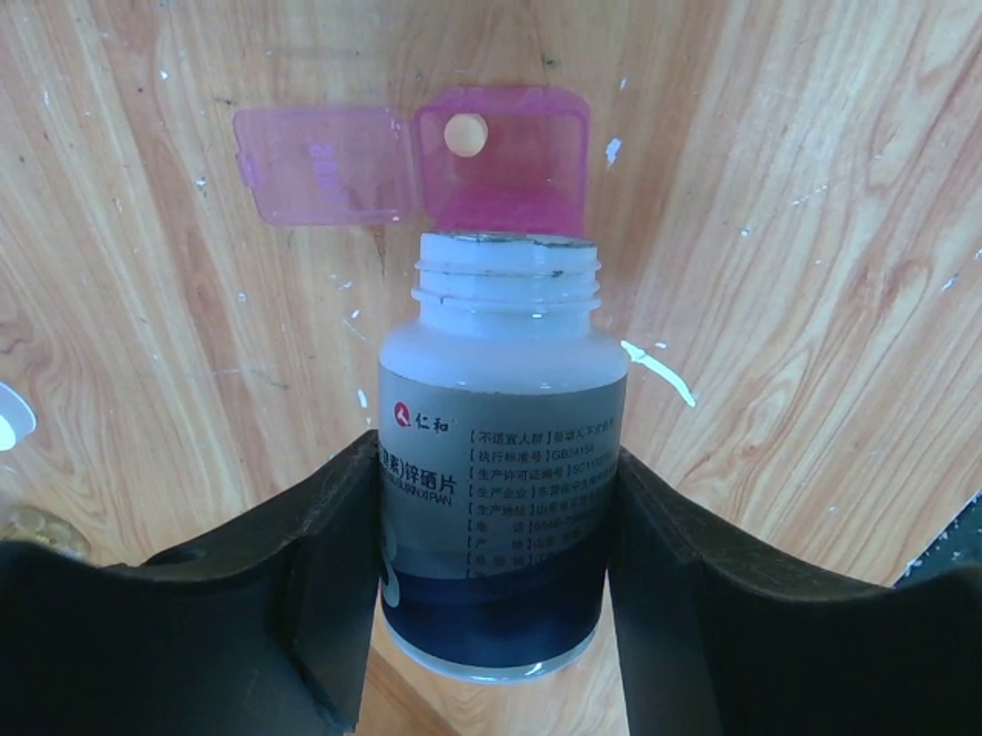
Tip to tip, the bottle at (502, 387) measures about 84 millimeters.
To fit around the bottle at (502, 387), the fingers should spread 46 millimeters.
Along the camera's viewing axis, the bottle at (502, 387) is 101 millimeters out.
